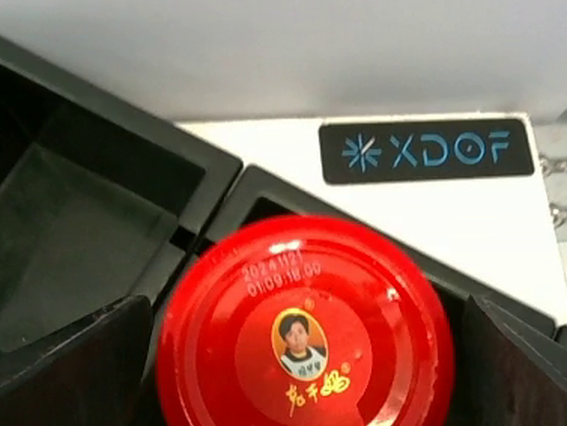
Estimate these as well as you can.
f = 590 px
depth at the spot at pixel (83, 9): 0.23 meters
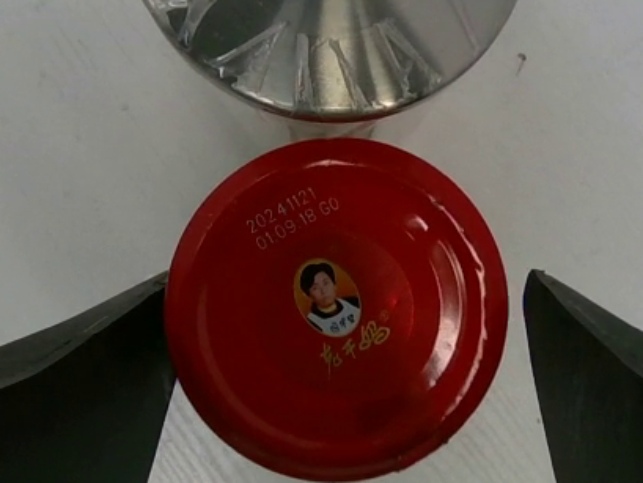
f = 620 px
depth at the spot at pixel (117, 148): 0.25 meters
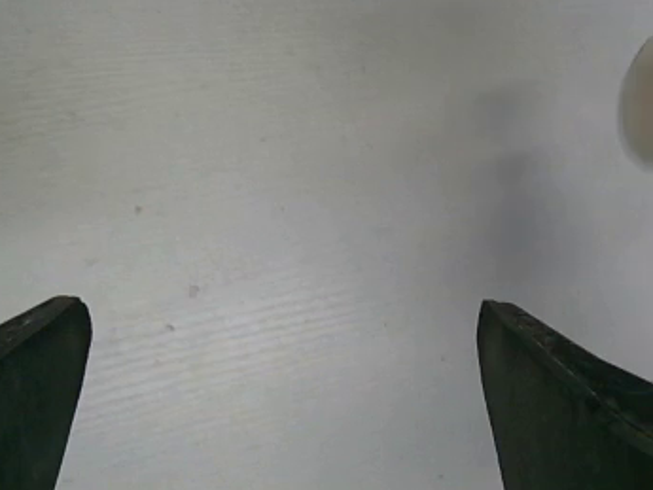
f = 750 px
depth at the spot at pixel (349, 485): 0.38 meters
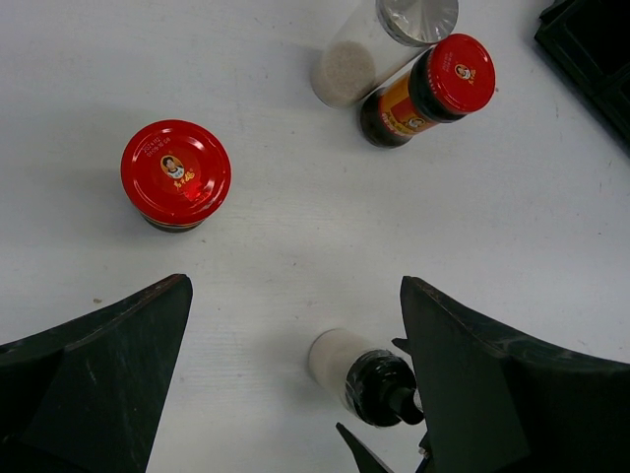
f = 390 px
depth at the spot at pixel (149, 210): 0.23 meters
